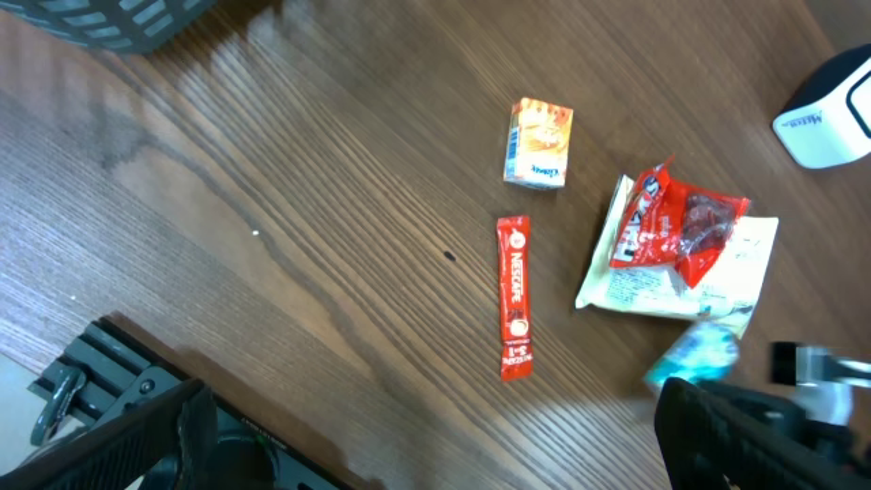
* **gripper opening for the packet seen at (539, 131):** 5.6 cm
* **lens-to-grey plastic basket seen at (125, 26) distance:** 26.8 cm
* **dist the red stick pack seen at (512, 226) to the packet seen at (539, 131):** 8.9 cm
